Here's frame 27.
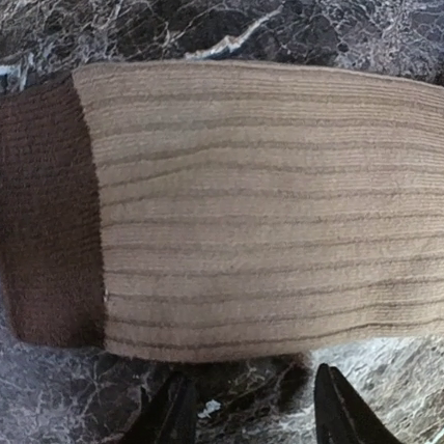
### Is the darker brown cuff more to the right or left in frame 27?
left

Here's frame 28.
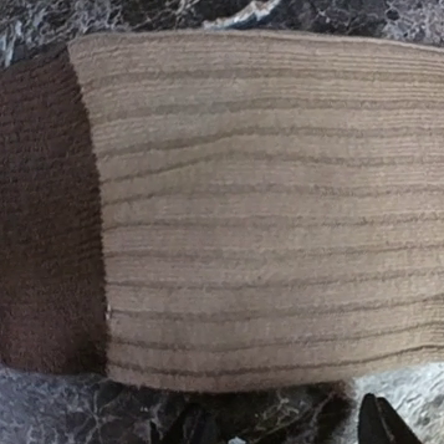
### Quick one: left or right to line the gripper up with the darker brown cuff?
left

